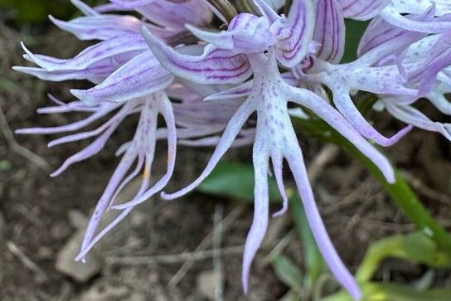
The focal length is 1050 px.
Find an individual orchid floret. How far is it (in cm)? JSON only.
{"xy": [268, 107], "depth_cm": 8.1}
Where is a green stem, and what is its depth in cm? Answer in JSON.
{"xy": [395, 192], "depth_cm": 9.8}
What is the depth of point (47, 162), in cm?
14.7
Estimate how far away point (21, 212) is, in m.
0.14
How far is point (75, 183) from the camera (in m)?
0.14
